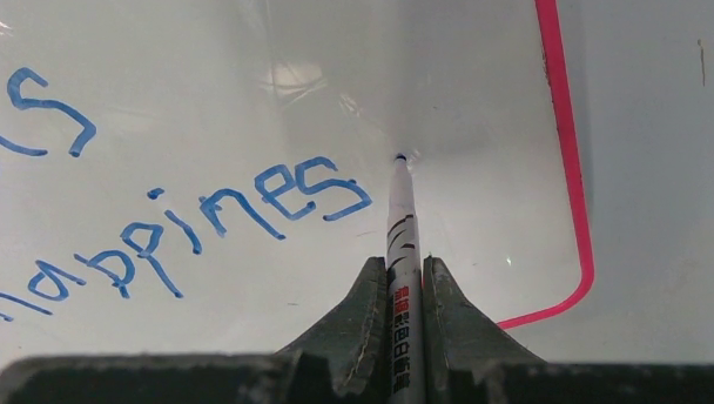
> what depth is the spot at x=655, y=107 at
In centimetres, please. Reply in plain English.
The camera depth at the spot at x=655, y=107 is 23.1 centimeters.
> depth of the spot at x=196, y=133 relative to the spot at x=366, y=343, how much more
In centimetres, please. Reply in plain English.
Along the optical axis, the spot at x=196, y=133 lies beyond the spot at x=366, y=343 by 9.4 centimeters.
> Find the distance between the spot at x=553, y=159 and the spot at x=580, y=96. In centimetres, please. Reply in plain English.
The estimated distance from the spot at x=580, y=96 to the spot at x=553, y=159 is 6.9 centimeters.
> Could you tell me how far apart the spot at x=415, y=108 and the spot at x=196, y=133 really are, in centimetres? Reply in plain English.
The straight-line distance between the spot at x=415, y=108 and the spot at x=196, y=133 is 7.4 centimeters.
> which one is more distant the spot at x=580, y=96 or the spot at x=342, y=42
Reply in plain English.
Looking at the spot at x=580, y=96 and the spot at x=342, y=42, the one further back is the spot at x=580, y=96.
